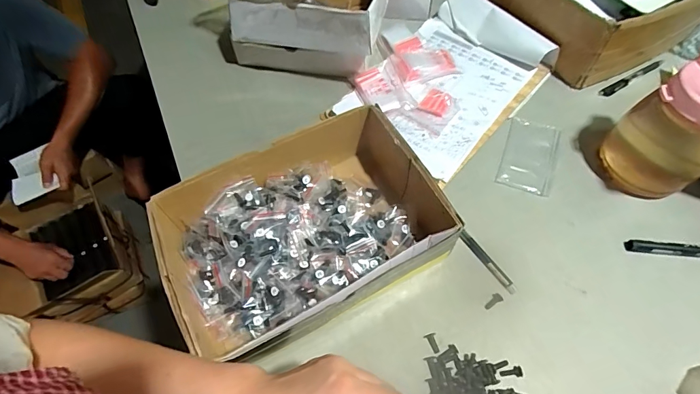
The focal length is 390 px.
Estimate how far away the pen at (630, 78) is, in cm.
64.2
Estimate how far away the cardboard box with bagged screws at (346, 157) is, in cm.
47.4
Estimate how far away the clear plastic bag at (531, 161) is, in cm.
57.0
